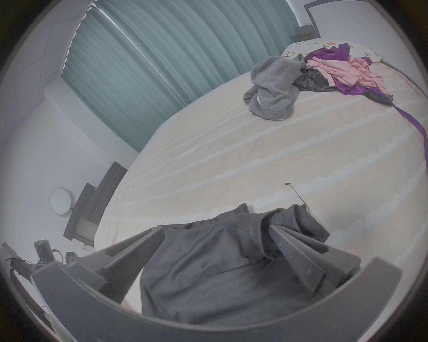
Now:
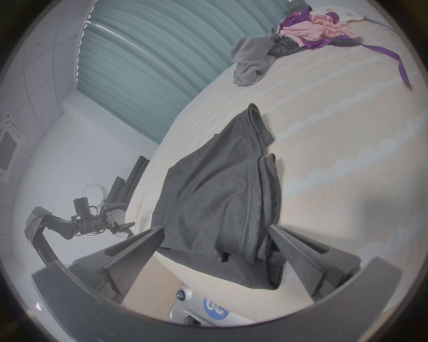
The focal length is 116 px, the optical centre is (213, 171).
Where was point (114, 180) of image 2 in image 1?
[83, 186]
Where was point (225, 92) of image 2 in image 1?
[232, 116]
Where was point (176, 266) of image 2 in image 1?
out of view
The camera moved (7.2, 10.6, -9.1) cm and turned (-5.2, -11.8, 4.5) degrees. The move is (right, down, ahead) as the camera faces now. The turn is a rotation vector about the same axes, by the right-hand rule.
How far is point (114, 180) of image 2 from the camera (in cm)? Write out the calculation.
Match in image 1: (83, 186)
Lens distortion: too large to triangulate
Estimated depth ~ 190.2 cm
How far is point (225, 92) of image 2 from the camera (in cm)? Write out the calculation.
Match in image 1: (232, 116)
Lens distortion: too large to triangulate
Estimated depth ~ 42.7 cm
